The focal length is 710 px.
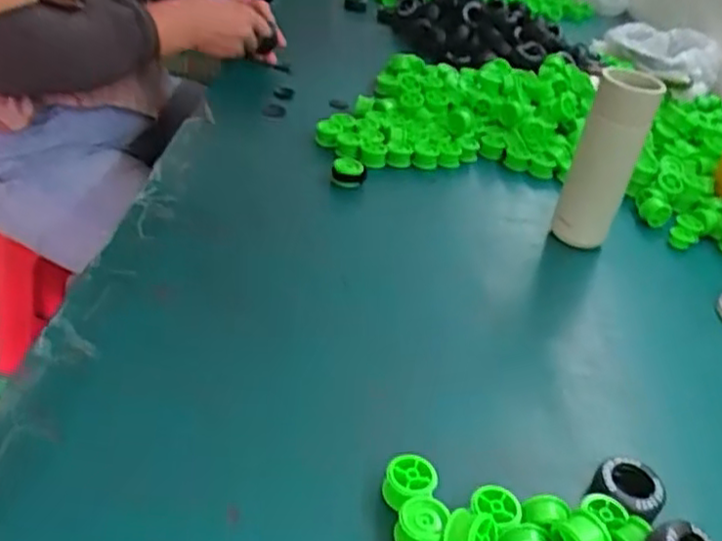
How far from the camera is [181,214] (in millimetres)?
744

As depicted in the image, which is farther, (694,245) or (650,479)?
(694,245)

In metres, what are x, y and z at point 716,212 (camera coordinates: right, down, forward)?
(0.463, -0.076, 0.894)

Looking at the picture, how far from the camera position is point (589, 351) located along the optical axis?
25.78 inches

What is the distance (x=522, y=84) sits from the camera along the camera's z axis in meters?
1.124

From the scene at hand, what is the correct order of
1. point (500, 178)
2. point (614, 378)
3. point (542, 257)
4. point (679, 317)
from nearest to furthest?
point (614, 378) < point (679, 317) < point (542, 257) < point (500, 178)

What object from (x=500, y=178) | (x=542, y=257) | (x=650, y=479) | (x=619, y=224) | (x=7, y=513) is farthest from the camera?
(x=500, y=178)

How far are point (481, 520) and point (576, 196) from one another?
0.444 meters

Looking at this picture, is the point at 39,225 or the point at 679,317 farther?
the point at 39,225

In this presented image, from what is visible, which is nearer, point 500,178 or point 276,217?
point 276,217

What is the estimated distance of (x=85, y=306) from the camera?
23.29 inches

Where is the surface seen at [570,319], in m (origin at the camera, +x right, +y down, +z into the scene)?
(0.207, 0.049, 0.688)

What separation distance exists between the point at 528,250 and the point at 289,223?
0.274m

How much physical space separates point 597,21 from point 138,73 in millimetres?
1486

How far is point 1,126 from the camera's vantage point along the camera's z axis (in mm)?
981

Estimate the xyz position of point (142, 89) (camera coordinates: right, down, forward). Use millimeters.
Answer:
(-318, -264, 1055)

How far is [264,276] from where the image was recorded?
0.702m

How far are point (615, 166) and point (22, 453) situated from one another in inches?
23.94

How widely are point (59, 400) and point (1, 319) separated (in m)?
0.834

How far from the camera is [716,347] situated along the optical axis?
0.699 meters

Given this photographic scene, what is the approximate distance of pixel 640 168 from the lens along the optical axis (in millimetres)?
925

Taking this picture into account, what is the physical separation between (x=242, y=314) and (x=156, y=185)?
22.2 cm

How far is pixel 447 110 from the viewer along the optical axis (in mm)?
1030
